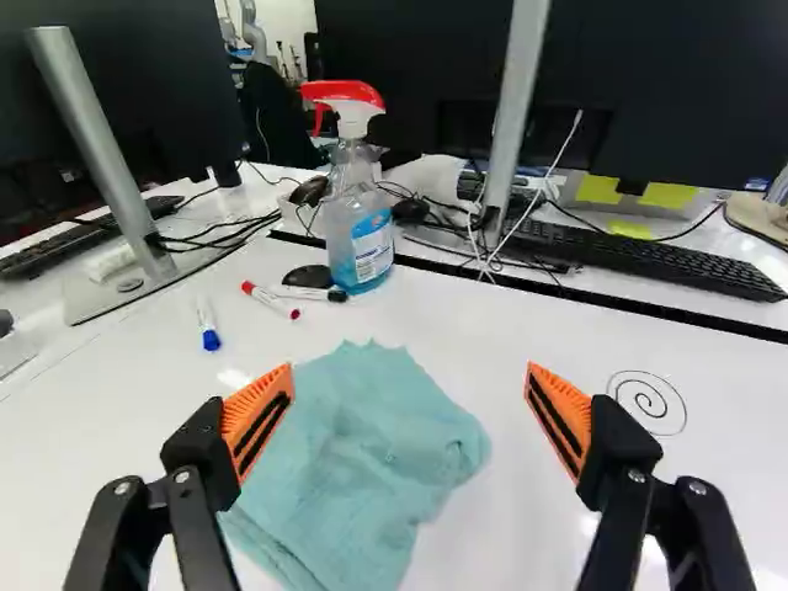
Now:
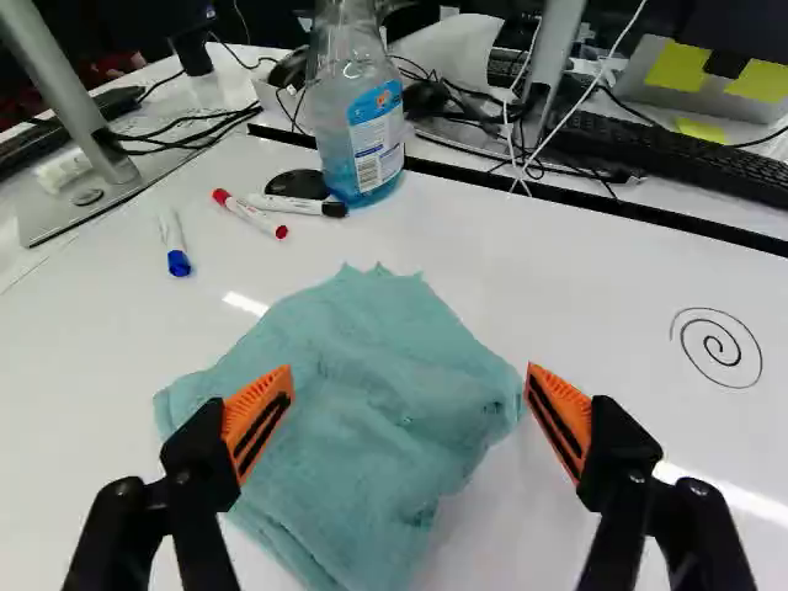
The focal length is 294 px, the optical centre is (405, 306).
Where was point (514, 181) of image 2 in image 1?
[480, 272]
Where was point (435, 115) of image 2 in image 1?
[418, 223]
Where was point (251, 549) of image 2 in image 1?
[259, 570]
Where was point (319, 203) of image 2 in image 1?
[325, 291]
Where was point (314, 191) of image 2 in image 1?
[322, 282]
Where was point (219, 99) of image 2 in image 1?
[246, 207]
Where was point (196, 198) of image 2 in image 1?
[226, 288]
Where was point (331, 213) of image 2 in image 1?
[335, 299]
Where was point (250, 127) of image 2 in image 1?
[272, 232]
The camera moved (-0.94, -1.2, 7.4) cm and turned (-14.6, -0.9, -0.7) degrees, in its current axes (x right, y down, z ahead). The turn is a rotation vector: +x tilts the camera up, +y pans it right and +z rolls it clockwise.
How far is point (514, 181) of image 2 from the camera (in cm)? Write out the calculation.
In image 1: (480, 272)
Lens distortion: small
With the camera's turn undone = (480, 272) rotated by (14.6, 0.9, 0.7) degrees = (491, 193)
Disparity in x = 491 - 514 = -23 px
Pixels from centre = 491 - 405 = 86 px
Depth = (focal length * move right - pixels from centre * move ahead) / disparity = (294 * (-0.94) - 86 * 7.4) / (-23) = (-276.36 - 636.4) / (-23) = -912.76 / (-23) = 39.7 cm
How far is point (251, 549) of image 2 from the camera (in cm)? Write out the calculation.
In image 1: (259, 570)
Lens distortion: small
With the camera's turn undone = (259, 570) rotated by (14.6, 0.9, 0.7) degrees = (285, 455)
Disparity in y = 455 - 549 = -94 px
Pixels from centre = 455 - 306 = 149 px
Depth = (focal length * move down - pixels from centre * move ahead) / disparity = (294 * (-1.2) - 149 * 7.4) / (-94) = (-352.8 - 1102.6) / (-94) = -1455.4 / (-94) = 15.5 cm
